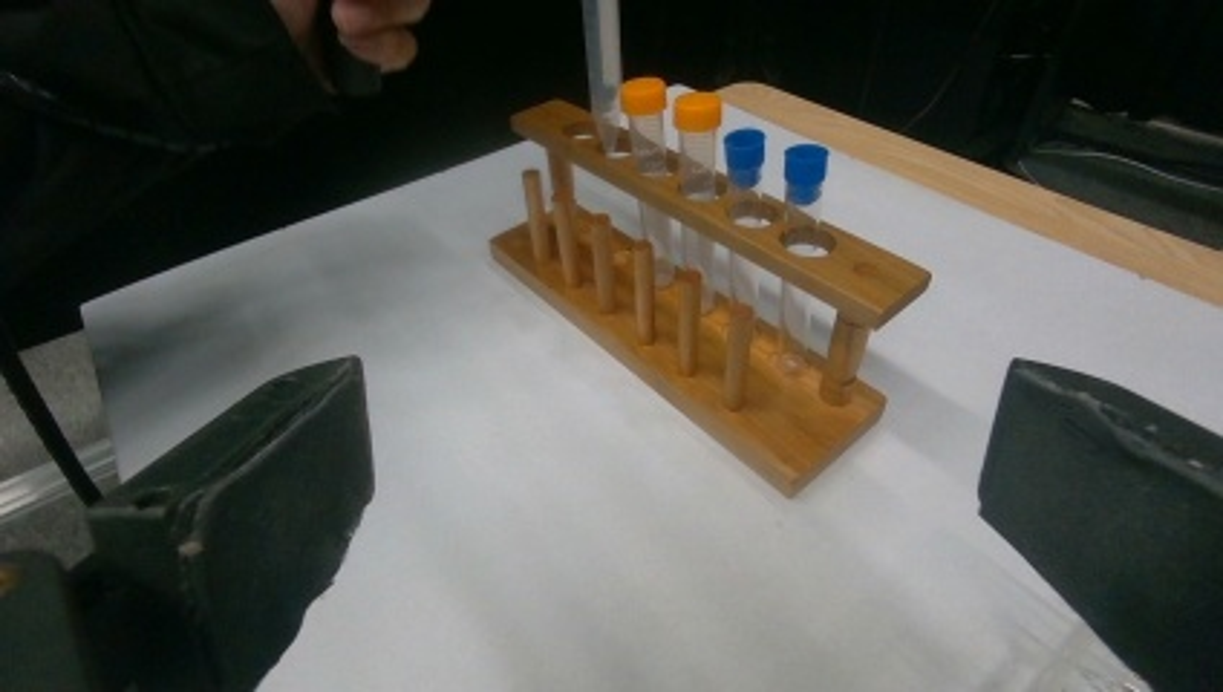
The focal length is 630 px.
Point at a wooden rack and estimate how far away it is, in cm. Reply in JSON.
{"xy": [788, 419], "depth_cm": 27.8}
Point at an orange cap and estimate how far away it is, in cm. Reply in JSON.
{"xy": [644, 93], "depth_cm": 27.8}
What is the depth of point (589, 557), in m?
0.251
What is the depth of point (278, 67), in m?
0.267
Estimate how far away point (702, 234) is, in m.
0.283
